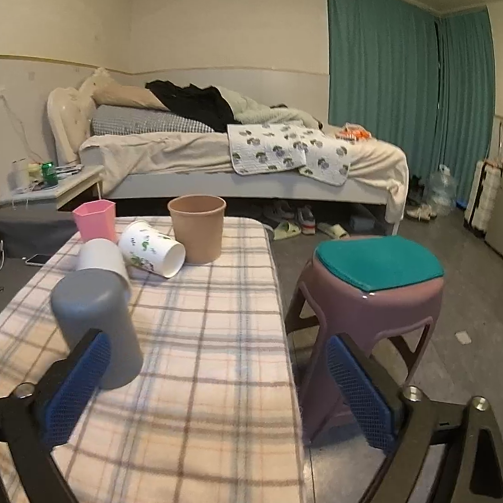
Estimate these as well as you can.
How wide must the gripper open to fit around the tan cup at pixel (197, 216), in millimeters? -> Maybe 72 millimeters.
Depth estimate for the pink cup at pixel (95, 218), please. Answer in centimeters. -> 39 centimeters.
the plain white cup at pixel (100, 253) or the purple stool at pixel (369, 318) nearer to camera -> Closer: the plain white cup
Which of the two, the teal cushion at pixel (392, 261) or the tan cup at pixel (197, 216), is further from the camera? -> The teal cushion is the more distant one.
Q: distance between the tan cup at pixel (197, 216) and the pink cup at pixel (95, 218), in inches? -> About 6 inches apart.
